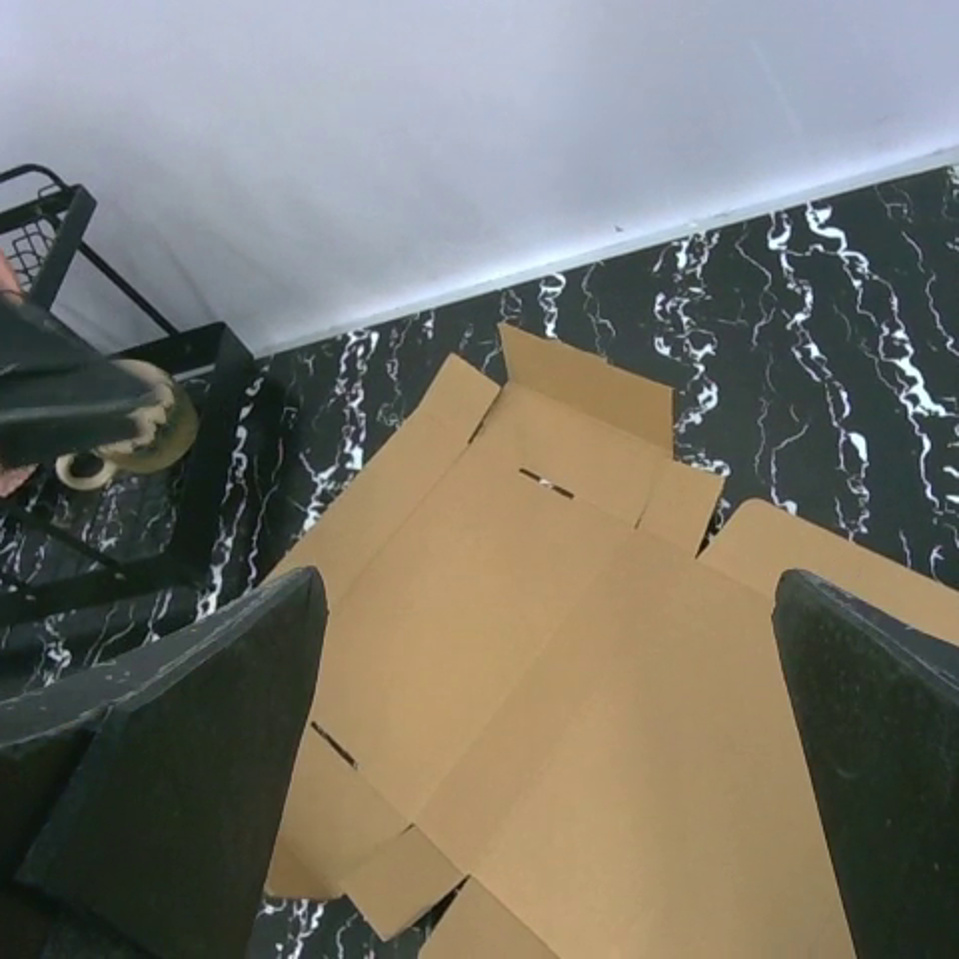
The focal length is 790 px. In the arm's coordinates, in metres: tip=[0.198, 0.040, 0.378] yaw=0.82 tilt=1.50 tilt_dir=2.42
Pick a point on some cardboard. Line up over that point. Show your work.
Cardboard: at (554, 738)
Going straight down, the gripper lands at: (776, 889)
Offset right in the image ≈ -0.129 m
Offset up in the image ≈ 0.097 m
Image right, in the arm's axes = (cos(yaw), sin(yaw)) = (cos(0.82), sin(0.82)) = (0.682, 0.731)
Image up, in the arm's axes = (-sin(yaw), cos(yaw)) = (-0.731, 0.682)
Move = offset right · image right + offset up · image up = -0.129 · (0.682, 0.731) + 0.097 · (-0.731, 0.682) = (-0.159, -0.028) m
New position = tip + move = (0.198, 0.040) + (-0.159, -0.028) = (0.039, 0.012) m
Length of the move = √((-0.159)² + (-0.028)²) = 0.161 m
Lined up already (within 0.02 m)? 0.161 ≥ 0.02, so no
